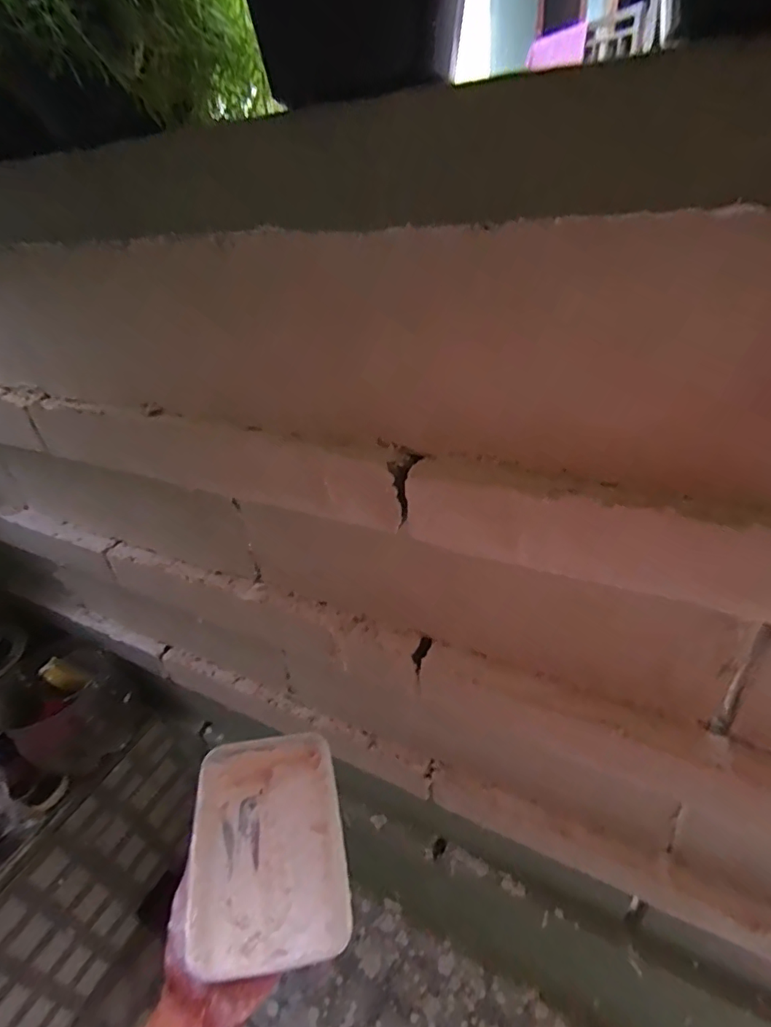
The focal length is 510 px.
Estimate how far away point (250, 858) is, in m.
0.391
